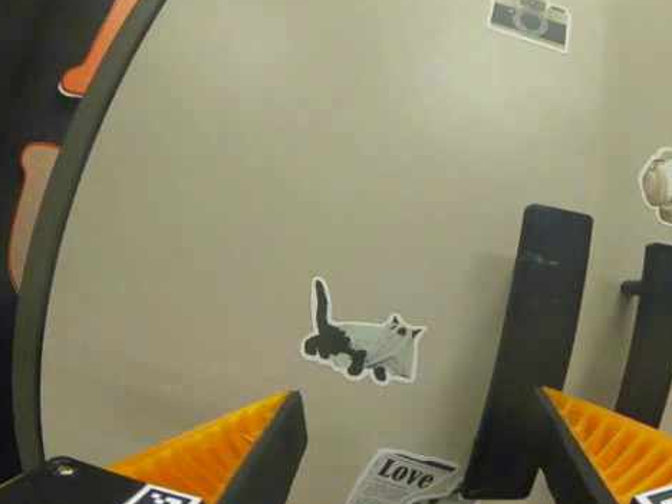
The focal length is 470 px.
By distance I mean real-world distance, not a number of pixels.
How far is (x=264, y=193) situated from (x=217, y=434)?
0.429 feet

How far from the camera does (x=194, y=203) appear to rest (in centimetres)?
21.5

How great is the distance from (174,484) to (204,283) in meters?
0.126

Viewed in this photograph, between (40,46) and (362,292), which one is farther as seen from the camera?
(40,46)

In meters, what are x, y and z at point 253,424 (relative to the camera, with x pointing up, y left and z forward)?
(-0.063, 0.028, 0.138)

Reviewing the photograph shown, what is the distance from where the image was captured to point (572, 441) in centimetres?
11.1

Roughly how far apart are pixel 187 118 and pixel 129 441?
0.192 meters

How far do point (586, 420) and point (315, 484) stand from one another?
5.48 inches

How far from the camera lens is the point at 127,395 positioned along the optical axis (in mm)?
205

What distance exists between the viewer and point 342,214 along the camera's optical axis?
0.713 ft

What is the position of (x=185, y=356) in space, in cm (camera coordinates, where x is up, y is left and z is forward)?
(-5.9, 7.3, 20.9)

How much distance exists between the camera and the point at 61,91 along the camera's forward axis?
61.5 cm

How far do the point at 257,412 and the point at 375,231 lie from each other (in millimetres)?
112

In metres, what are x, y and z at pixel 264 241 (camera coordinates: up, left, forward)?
(0.005, 0.034, 0.215)

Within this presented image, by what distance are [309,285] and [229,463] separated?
0.374 feet

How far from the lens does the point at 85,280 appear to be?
20.8 centimetres

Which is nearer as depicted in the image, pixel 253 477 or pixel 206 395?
pixel 253 477

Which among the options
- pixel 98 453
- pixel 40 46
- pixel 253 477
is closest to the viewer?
pixel 253 477

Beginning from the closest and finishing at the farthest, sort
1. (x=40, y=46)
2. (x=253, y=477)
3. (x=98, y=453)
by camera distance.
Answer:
(x=253, y=477), (x=98, y=453), (x=40, y=46)

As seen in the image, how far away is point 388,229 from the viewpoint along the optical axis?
0.217 meters

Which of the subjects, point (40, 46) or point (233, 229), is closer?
point (233, 229)

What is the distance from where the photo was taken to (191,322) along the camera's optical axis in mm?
210

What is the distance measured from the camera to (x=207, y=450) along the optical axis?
0.384 ft
